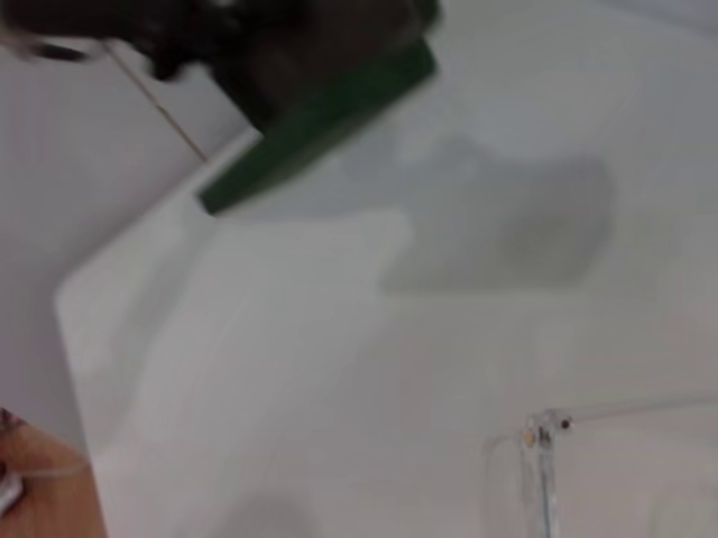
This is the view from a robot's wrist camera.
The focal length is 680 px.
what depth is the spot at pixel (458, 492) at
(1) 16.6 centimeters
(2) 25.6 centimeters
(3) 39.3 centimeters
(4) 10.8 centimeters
3
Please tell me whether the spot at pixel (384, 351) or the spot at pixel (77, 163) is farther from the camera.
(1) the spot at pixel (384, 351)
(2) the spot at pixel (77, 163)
2
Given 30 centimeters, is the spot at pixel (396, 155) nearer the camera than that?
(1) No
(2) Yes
1
